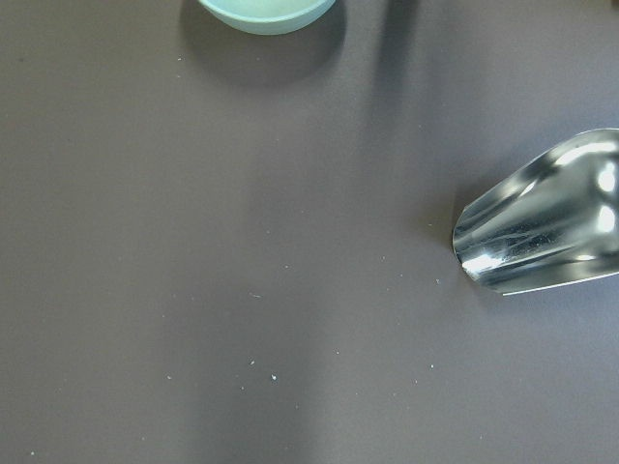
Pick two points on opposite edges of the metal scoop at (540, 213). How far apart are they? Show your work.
Actual size ~ 8.9 cm
Edges: (531, 162), (553, 286)
Size in pixels = sqrt((553 - 531)**2 + (286 - 162)**2) = 126 px
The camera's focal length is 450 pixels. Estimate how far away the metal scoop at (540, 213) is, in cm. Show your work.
Distance from the camera = focal length * actual size / size in pixels = 450 * 8.9 / 126 = 31.8 cm
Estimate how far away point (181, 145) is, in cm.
35.4
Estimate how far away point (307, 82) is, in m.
0.355
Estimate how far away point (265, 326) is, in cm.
33.8
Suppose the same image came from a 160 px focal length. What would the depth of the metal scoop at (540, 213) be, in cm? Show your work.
Distance from the camera = focal length * actual size / size in pixels = 160 * 8.9 / 126 = 11.3 cm
